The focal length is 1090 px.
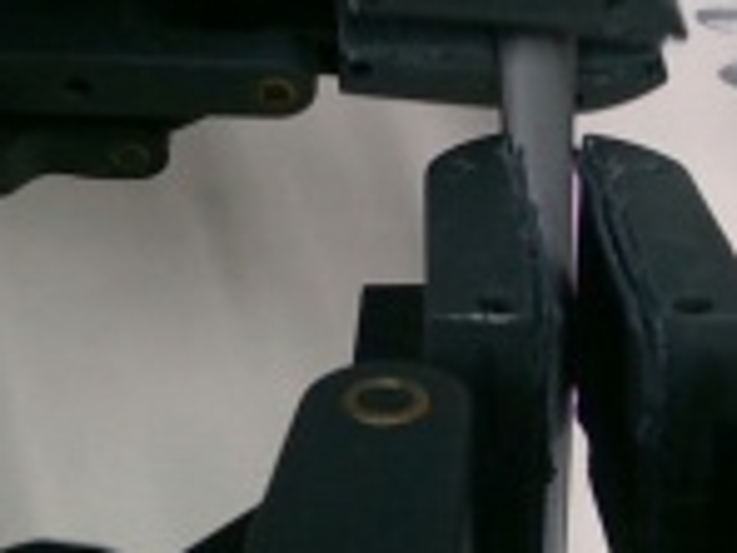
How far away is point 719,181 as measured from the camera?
7.69 inches

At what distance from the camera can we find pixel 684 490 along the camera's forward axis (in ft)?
0.229

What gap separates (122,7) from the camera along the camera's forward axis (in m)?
0.132

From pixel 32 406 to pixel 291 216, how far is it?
0.058m

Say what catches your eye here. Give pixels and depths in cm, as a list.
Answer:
- grey metal utensil (535,92): 11.6 cm

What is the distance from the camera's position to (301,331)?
202mm

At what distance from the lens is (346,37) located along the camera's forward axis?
0.407 feet

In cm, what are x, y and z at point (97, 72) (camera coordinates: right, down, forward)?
(-3.2, -2.4, 12.9)

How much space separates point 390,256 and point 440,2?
90 mm

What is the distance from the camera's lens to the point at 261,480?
0.199 m

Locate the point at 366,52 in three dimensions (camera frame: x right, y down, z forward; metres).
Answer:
(0.000, -0.026, 0.124)

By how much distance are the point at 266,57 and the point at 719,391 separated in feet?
0.265

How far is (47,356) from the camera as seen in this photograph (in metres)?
0.208

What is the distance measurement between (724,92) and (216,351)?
0.106m

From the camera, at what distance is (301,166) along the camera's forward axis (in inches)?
8.15
